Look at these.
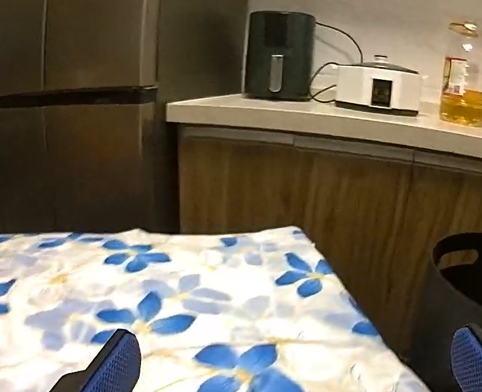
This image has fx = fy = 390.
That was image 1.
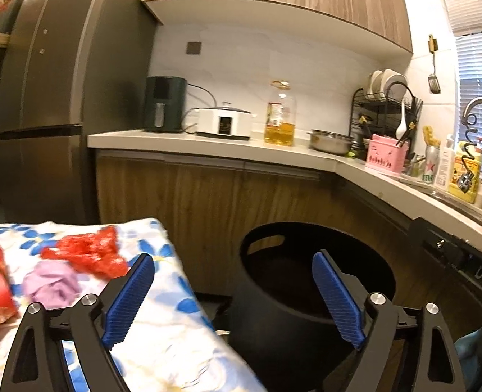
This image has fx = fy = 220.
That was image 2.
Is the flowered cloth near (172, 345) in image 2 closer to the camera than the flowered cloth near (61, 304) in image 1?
yes
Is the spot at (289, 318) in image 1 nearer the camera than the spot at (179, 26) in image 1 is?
yes
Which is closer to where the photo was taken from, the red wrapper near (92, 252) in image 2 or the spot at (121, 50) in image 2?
red wrapper near (92, 252) in image 2
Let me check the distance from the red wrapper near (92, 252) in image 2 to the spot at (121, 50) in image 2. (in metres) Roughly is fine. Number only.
1.00
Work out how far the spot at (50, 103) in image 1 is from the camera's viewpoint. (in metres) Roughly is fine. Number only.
1.01
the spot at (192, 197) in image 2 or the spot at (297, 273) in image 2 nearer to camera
spot at (297, 273) in image 2
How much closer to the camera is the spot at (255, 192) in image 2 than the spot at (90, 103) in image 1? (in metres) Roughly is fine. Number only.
0.14
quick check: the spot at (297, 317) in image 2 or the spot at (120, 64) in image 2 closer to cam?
spot at (297, 317) in image 2
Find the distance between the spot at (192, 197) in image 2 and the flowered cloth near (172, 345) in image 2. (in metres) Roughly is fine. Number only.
0.66
